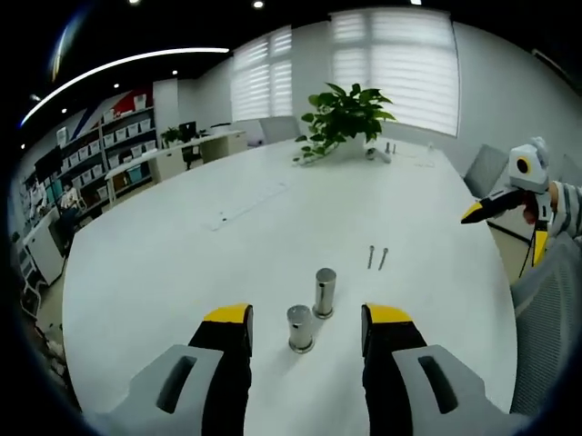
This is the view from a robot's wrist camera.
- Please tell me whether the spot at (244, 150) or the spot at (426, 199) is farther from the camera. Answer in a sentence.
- Between the spot at (244, 150) and the spot at (426, 199), the greater distance from the camera belongs to the spot at (244, 150).
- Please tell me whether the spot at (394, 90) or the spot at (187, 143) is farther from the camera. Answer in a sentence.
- Between the spot at (394, 90) and the spot at (187, 143), the greater distance from the camera belongs to the spot at (187, 143).
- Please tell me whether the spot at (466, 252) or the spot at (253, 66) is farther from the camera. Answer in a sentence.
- Between the spot at (466, 252) and the spot at (253, 66), the greater distance from the camera belongs to the spot at (253, 66).
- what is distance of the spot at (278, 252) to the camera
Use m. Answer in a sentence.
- The distance between the lens and the spot at (278, 252) is 0.30 meters.
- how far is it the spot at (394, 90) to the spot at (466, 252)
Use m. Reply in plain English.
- Straight-line distance, the spot at (394, 90) to the spot at (466, 252): 2.34 meters.
